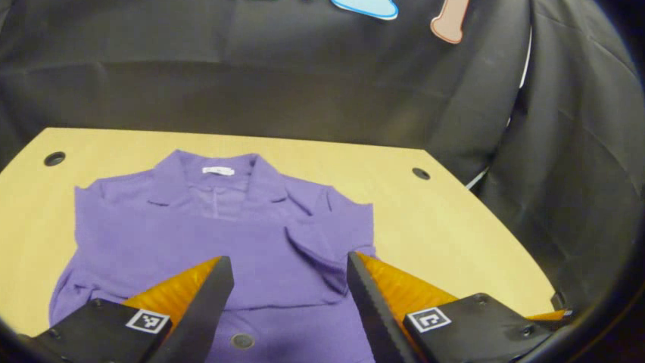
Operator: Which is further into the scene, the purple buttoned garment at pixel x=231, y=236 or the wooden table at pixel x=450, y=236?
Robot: wooden table
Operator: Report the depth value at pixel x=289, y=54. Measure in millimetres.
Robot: 455
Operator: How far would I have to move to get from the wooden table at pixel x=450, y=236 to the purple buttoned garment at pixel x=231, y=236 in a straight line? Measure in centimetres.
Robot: 39.2
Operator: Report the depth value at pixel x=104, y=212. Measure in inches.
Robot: 10.3
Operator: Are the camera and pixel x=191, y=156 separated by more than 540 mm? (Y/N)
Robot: N
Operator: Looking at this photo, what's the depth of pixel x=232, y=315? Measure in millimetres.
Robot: 206
